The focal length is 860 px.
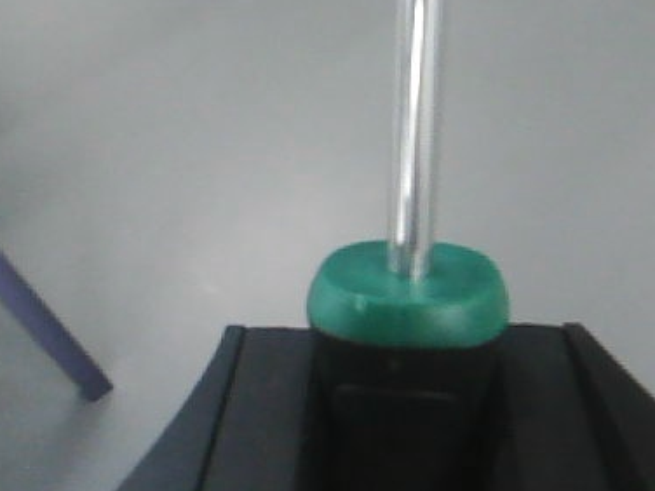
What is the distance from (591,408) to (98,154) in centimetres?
155.7

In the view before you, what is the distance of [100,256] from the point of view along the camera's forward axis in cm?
148.0

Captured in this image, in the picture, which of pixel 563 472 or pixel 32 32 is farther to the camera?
pixel 32 32

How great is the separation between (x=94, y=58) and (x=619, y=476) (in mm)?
1712

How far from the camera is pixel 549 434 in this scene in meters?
0.092

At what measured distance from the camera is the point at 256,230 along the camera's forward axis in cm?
146.3

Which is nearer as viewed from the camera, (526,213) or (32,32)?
(526,213)

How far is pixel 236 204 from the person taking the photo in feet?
4.893

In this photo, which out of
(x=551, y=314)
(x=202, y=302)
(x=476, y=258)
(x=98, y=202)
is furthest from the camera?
(x=98, y=202)

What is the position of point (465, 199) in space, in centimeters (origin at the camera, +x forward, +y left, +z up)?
(143.1, -22.9, 7.6)

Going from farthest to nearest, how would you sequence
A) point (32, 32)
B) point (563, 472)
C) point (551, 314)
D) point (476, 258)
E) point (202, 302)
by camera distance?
1. point (32, 32)
2. point (202, 302)
3. point (551, 314)
4. point (476, 258)
5. point (563, 472)

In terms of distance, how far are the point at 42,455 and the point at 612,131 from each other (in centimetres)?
102.8

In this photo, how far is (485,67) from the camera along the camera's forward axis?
155.4 centimetres

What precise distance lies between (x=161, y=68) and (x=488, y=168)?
0.652 m

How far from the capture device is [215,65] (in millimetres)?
1637

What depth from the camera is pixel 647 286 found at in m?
1.312

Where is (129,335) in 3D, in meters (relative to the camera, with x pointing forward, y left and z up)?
(1.407, 0.306, -0.137)

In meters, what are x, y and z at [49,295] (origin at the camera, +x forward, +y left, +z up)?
(1.459, 0.444, -0.076)

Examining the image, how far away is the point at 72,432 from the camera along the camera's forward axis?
1.345 meters

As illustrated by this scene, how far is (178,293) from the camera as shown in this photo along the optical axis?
1428mm

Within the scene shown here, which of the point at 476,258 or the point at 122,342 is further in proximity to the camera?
the point at 122,342

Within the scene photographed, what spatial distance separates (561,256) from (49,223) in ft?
2.811

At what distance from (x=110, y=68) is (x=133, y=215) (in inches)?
13.12
